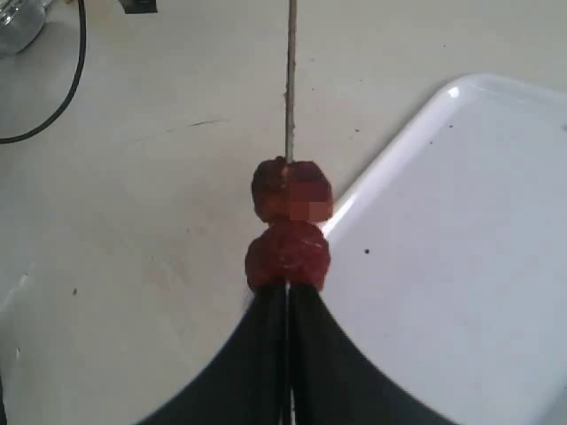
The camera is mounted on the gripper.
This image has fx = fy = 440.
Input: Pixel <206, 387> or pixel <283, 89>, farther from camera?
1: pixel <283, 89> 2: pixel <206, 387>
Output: 1
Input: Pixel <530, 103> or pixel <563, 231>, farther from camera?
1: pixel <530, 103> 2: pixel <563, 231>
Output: 1
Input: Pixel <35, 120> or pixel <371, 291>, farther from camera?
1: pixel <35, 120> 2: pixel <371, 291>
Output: 1
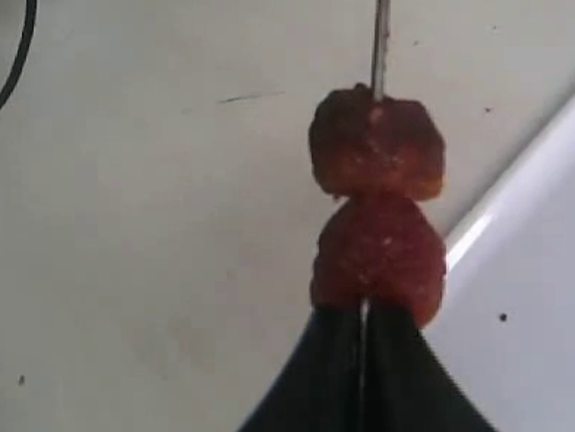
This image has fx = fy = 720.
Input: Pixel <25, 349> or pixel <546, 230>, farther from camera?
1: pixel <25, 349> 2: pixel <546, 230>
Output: 1
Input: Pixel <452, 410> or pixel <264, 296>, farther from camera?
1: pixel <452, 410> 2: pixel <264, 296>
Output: 2
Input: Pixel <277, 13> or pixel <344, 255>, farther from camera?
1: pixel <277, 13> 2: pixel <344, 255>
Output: 1
